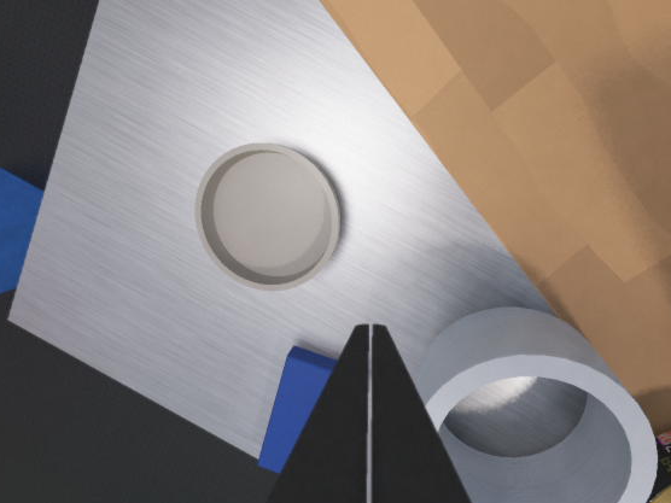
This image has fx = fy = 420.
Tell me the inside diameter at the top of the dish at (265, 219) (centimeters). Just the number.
6.5

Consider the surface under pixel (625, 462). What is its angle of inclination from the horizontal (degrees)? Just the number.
89

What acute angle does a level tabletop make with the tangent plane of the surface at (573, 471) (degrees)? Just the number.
90

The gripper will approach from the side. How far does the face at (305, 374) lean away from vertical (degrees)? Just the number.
90

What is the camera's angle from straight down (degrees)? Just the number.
19

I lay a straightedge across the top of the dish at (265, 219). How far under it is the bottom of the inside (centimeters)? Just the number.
0.9

